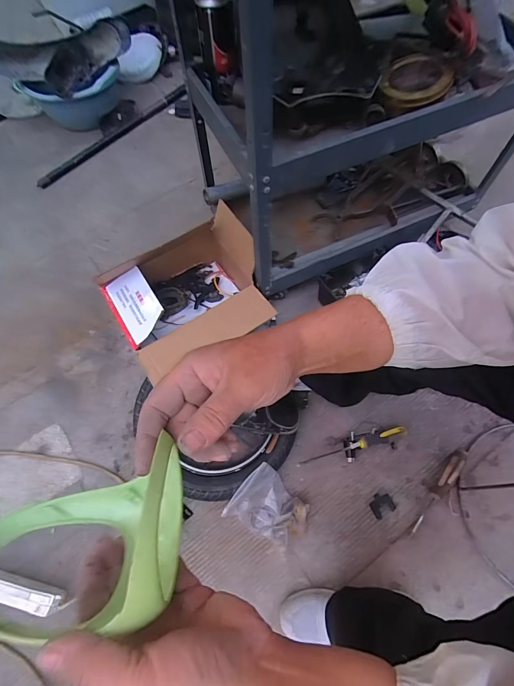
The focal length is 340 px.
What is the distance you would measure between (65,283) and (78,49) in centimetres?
88.1

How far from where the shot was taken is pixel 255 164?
0.533m

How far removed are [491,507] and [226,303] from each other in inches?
28.38

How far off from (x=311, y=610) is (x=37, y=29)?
217.1 centimetres

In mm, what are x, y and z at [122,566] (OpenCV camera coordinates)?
(-102, 170, 258)

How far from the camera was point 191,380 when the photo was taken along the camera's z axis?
9.71 inches

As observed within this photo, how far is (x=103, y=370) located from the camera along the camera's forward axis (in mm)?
878

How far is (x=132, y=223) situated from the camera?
1096 mm

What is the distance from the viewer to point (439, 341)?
0.277 meters

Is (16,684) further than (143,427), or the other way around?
(16,684)

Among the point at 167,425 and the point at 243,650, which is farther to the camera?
the point at 167,425

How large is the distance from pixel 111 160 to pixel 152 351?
0.869 m

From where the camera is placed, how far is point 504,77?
2.002 ft

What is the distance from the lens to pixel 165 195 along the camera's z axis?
114.4 centimetres

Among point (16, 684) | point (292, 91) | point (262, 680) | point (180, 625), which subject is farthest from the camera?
point (16, 684)

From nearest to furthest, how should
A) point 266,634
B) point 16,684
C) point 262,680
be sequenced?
1. point 262,680
2. point 266,634
3. point 16,684

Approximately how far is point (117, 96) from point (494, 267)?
4.630 feet

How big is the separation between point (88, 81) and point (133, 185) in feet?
1.459

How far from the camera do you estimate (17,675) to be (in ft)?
2.054

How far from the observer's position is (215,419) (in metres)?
0.221

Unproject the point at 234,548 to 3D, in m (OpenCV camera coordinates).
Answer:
(-0.046, 0.421, 0.694)

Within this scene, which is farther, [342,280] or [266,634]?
[342,280]

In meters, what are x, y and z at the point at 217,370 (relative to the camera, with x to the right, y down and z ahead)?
(-0.028, 0.020, 0.246)
